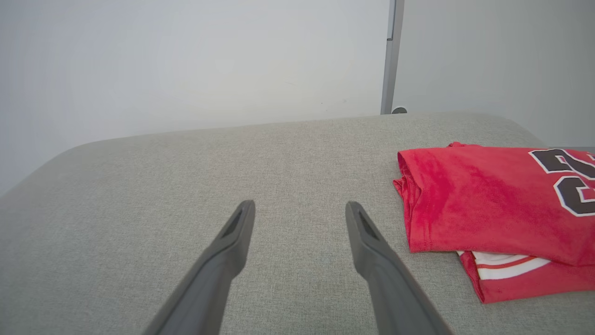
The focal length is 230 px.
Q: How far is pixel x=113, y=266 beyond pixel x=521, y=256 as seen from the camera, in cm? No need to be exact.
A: 7
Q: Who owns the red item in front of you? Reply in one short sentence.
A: I can't tell from the photo who owns it.
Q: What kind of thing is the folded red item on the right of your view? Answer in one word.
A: Garment
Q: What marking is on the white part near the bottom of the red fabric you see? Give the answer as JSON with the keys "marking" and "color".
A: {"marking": "stripe", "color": "red"}
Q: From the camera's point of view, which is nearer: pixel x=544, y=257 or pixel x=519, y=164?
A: pixel x=544, y=257
